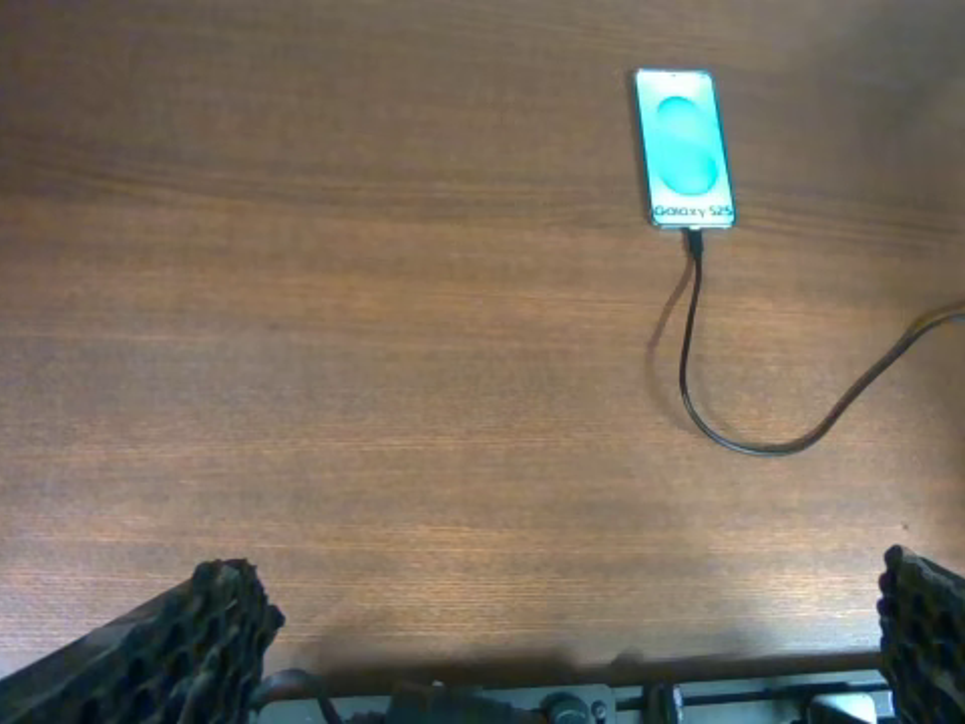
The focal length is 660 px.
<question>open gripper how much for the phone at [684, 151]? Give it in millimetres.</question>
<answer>About 68 mm across.</answer>
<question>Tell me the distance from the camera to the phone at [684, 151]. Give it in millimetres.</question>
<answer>Roughly 532 mm.</answer>
